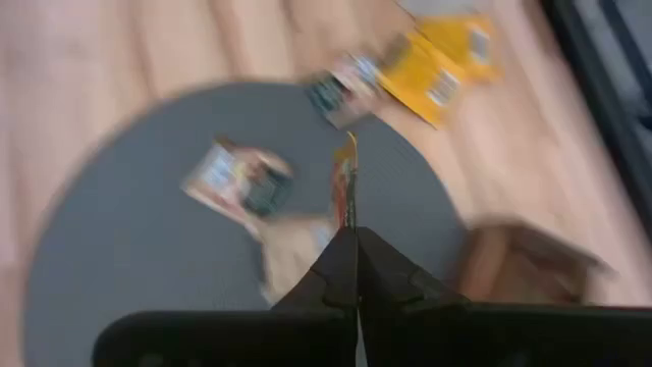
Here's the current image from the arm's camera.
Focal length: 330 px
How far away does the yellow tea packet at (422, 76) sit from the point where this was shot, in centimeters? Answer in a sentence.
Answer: Measured from the camera, the yellow tea packet at (422, 76) is 29.9 cm away.
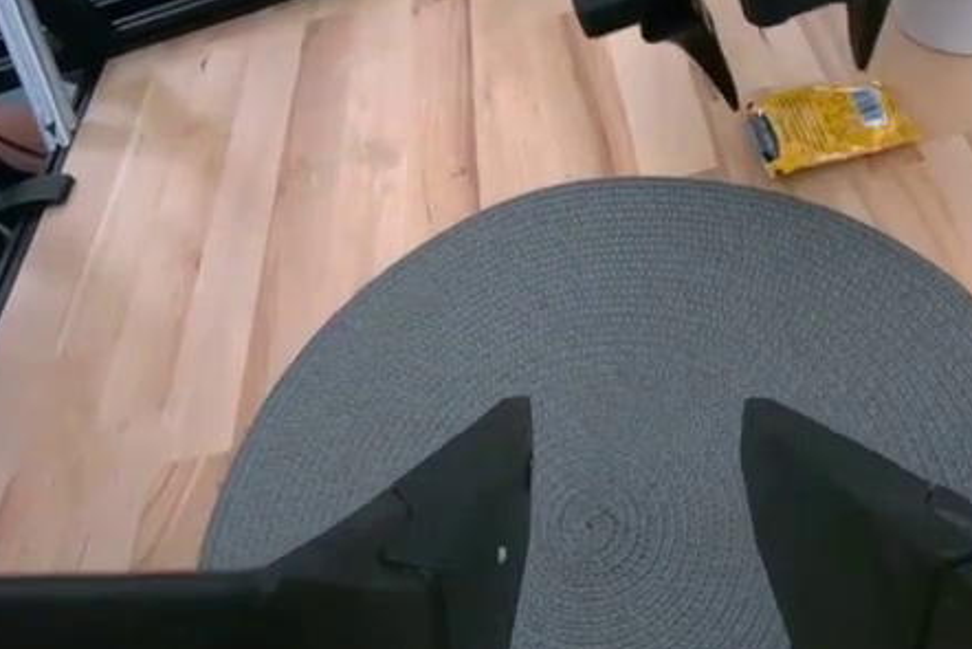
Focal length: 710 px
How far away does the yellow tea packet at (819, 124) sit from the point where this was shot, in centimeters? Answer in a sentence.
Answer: Measured from the camera, the yellow tea packet at (819, 124) is 36.6 cm away.
